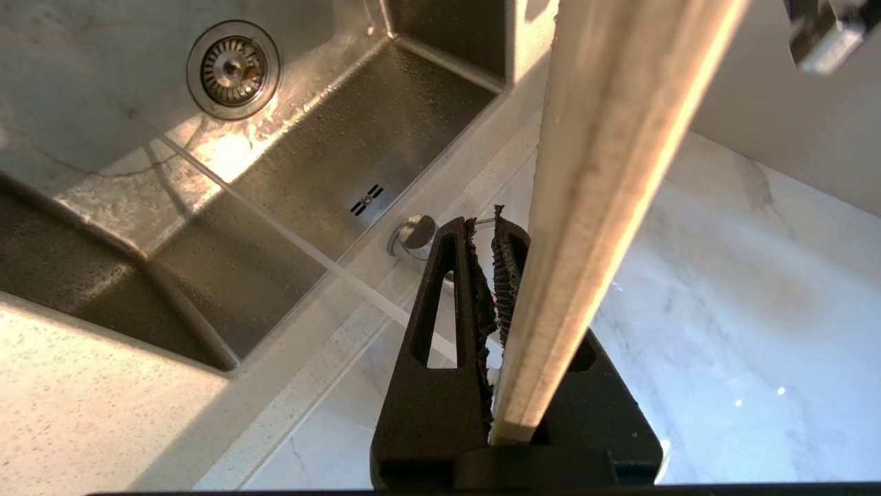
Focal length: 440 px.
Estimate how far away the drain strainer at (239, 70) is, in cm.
52.1
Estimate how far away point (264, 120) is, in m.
0.579
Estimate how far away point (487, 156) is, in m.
0.663
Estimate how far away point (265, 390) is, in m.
0.524
